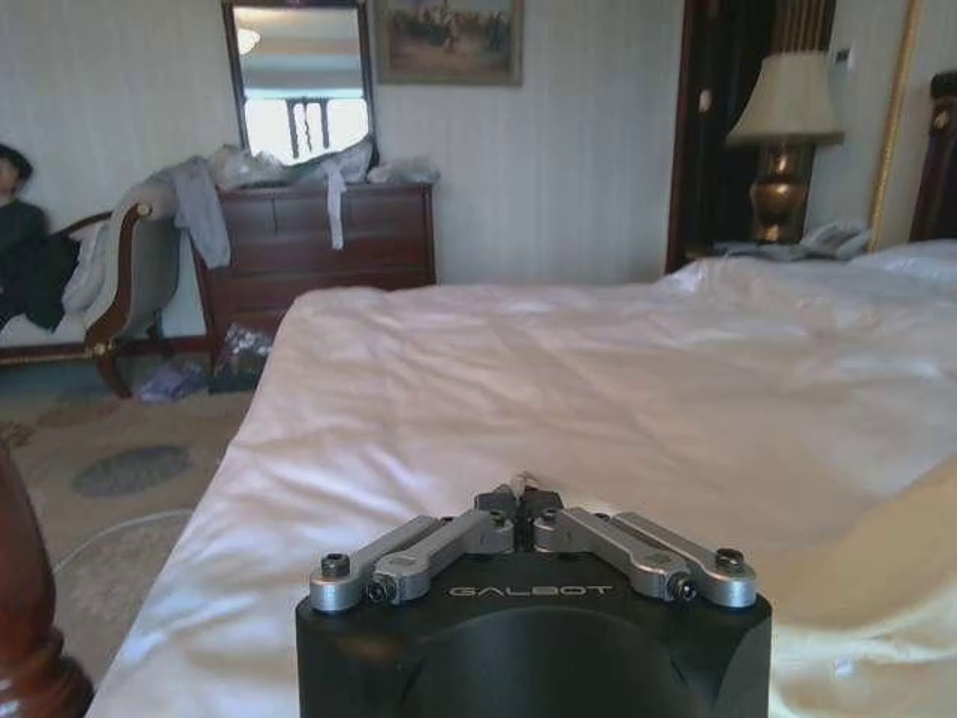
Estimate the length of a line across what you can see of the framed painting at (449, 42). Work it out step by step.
Physical size ~ 79.3 cm
Edges: (377, 42), (521, 42)
Apparent size = 521 - 377 = 144 px
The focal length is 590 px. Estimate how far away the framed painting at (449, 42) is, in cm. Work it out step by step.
Distance = focal length * physical size / apparent size = 590 * 79.3 / 144 = 324.9 cm
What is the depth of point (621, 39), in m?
3.398
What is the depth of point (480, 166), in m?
3.443
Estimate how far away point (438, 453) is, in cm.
65.8
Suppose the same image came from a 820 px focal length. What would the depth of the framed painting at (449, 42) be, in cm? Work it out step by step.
Distance = focal length * physical size / apparent size = 820 * 79.3 / 144 = 451.6 cm
